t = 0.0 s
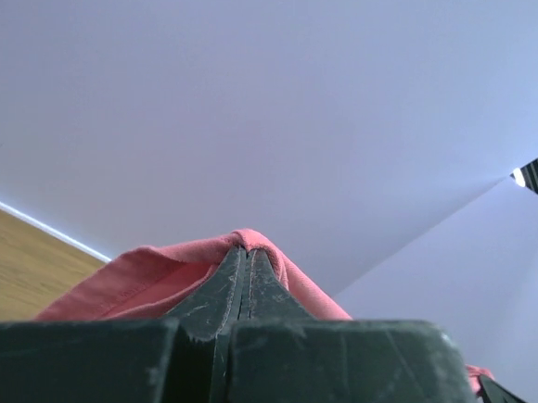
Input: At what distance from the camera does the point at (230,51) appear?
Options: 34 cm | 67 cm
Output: 67 cm
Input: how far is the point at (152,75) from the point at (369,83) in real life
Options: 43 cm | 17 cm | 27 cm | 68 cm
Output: 43 cm
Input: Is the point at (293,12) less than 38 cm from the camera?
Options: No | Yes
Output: No
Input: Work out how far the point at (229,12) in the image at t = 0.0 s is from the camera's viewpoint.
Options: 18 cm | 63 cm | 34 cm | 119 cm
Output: 63 cm
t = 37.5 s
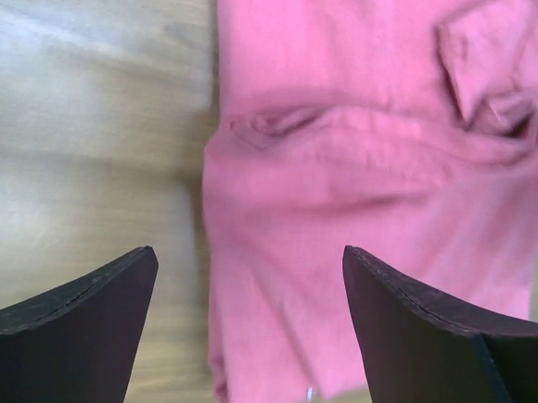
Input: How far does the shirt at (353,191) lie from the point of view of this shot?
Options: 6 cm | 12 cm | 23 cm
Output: 23 cm
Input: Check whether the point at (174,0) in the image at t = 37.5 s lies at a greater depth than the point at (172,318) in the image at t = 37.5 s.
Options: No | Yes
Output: No
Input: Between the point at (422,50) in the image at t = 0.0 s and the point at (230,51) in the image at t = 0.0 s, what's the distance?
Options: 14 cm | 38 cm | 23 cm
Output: 38 cm
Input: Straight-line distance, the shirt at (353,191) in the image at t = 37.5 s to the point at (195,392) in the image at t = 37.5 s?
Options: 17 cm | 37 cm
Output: 17 cm
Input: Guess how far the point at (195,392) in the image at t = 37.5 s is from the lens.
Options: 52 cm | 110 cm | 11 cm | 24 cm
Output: 24 cm
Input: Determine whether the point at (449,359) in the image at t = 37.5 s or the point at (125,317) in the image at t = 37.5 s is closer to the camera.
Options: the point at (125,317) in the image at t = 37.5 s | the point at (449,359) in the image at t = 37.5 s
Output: the point at (449,359) in the image at t = 37.5 s
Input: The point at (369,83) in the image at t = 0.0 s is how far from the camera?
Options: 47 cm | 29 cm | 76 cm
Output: 76 cm
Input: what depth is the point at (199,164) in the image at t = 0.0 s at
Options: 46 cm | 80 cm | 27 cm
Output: 80 cm
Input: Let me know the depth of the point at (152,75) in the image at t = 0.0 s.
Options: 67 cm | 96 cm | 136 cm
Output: 67 cm
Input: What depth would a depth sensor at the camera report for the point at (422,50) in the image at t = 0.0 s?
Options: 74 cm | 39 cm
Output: 74 cm
